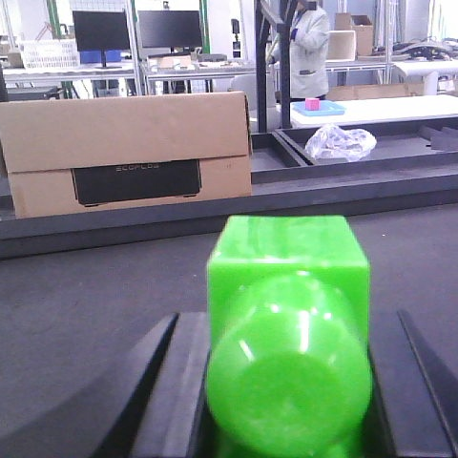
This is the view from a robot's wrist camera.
Please report the distance between the lens and the glossy green block seen at (288,371). Use inches.
3.0
how big is the large cardboard box seen at (92,155) lengthwise
Use inches.
17.5
Tell me the width of the large cardboard box seen at (92,155) in the real world. Use inches.
8.3
How far away does the large cardboard box seen at (92,155) sit from the point where this was shot? Use inches.
35.0
